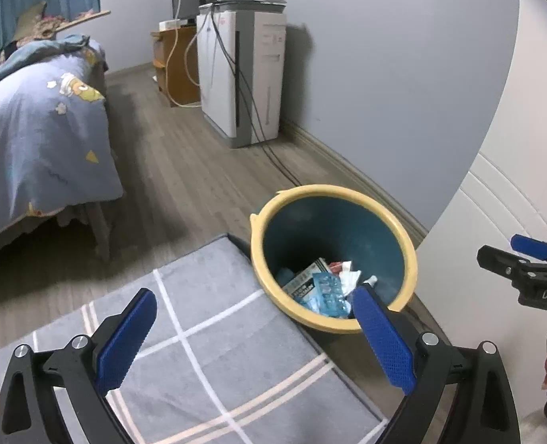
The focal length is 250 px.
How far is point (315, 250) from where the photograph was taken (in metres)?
0.526

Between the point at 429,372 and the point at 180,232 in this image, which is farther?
the point at 180,232

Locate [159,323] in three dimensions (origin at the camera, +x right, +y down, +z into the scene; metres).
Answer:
(-0.147, 0.134, 0.276)

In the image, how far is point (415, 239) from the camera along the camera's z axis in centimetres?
68.4

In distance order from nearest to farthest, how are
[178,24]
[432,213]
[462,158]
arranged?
[462,158] → [432,213] → [178,24]

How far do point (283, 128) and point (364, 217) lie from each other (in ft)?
2.570

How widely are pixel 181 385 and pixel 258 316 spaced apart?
13.4 cm

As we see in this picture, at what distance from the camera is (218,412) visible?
211 mm

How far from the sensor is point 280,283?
51.5 cm

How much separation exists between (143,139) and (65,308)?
85.8cm

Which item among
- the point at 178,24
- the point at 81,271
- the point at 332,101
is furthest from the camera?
the point at 178,24

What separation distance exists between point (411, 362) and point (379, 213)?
0.381m

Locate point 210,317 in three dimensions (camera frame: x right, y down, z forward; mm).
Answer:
(-80, 123, 291)

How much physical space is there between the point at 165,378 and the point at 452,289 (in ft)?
2.002

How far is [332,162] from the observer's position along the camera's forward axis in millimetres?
905

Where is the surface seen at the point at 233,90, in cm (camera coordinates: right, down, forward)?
(-14.2, -48.6, 80.0)

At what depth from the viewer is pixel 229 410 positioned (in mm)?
214

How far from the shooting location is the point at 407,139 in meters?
0.603

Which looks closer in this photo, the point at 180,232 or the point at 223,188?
the point at 180,232

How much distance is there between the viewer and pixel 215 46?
73.4 cm

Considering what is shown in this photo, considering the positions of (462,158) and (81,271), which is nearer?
(462,158)

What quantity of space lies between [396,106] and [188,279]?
68.3 cm

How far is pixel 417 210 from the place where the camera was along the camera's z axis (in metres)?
0.663
